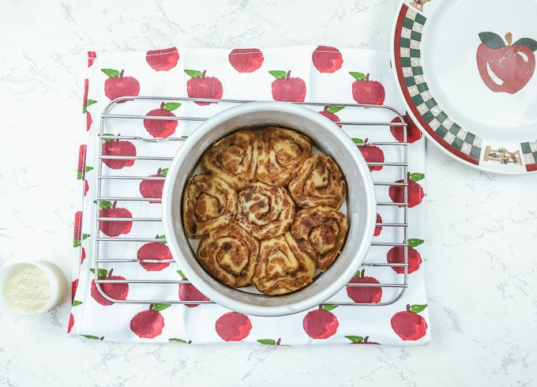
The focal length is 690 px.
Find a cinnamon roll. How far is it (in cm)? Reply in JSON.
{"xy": [229, 254], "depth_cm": 67.5}
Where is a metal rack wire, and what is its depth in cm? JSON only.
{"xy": [165, 153], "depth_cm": 76.6}
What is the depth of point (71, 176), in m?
0.795
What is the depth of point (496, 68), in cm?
78.1
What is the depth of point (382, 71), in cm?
77.7
